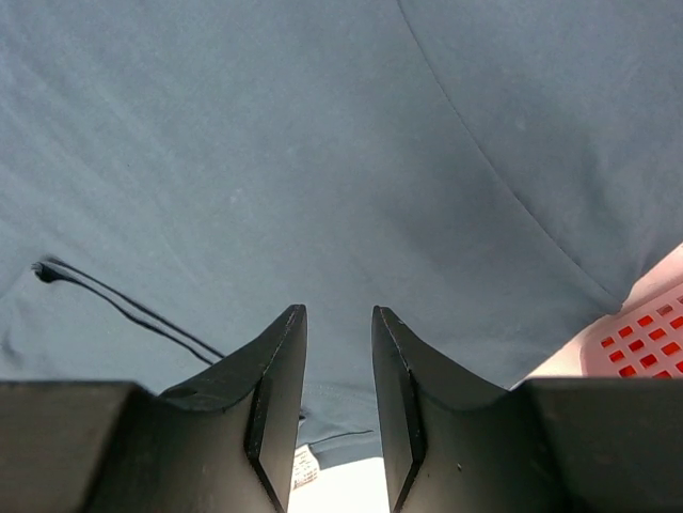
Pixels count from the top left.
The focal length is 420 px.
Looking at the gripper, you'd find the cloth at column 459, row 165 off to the right in this shot.
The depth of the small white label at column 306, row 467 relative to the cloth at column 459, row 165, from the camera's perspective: farther.
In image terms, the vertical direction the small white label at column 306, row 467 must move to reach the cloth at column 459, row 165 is up.
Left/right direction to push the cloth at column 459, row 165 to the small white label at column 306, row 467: left.
